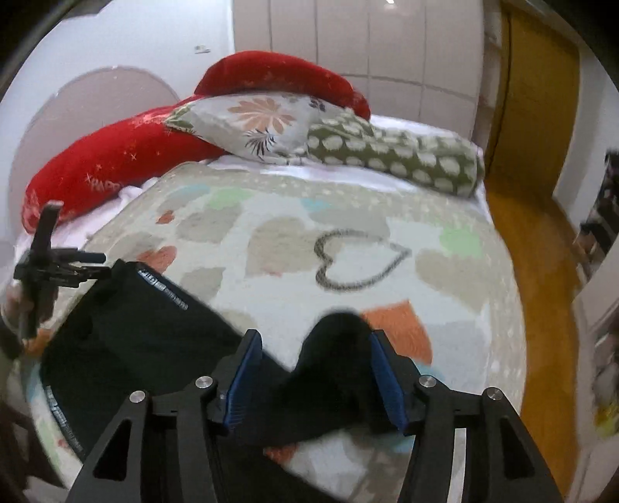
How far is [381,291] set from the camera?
0.880 ft

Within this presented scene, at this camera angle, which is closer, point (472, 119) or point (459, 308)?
point (459, 308)

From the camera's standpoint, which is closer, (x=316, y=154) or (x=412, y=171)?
(x=412, y=171)

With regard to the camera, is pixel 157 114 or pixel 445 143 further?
pixel 157 114

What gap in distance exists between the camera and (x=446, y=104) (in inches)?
48.38

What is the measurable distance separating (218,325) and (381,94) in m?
1.971

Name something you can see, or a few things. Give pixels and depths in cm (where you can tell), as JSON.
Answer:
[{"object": "green dotted pillow", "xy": [406, 155], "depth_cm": 42.7}, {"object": "orange floor", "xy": [522, 252]}, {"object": "yellow door", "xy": [538, 97]}, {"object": "pants", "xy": [135, 329], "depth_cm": 23.8}, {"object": "red pillow", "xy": [116, 163]}, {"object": "floral pillow", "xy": [263, 124], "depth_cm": 53.0}]

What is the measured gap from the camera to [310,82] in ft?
1.891

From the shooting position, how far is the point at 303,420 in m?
0.176

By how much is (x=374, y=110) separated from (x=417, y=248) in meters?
1.798

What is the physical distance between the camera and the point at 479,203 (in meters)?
0.432

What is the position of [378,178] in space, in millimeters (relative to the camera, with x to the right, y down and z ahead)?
(142, -203, 459)

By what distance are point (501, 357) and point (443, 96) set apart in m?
1.900

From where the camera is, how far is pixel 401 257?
0.986 feet

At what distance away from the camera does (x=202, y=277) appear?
1.000ft

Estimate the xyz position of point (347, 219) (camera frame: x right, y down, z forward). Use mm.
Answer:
(57, -87, 364)

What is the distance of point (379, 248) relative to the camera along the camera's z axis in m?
0.315

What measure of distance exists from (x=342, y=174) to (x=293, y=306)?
34.3 centimetres
